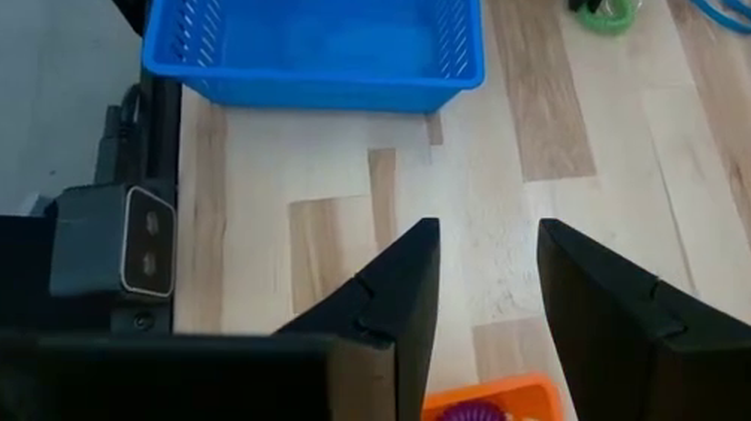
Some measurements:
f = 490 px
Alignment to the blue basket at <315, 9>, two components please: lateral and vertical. 9.1 centimeters to the left, then 3.4 centimeters up
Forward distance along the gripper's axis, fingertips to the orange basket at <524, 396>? 5.6 centimeters
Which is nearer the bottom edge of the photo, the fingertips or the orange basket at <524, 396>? the orange basket at <524, 396>
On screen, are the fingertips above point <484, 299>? yes
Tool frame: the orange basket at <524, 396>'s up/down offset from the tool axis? 10.8 centimeters down
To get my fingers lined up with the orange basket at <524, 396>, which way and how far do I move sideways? 2.2 centimeters to the right
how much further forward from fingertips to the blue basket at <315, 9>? 21.5 centimeters
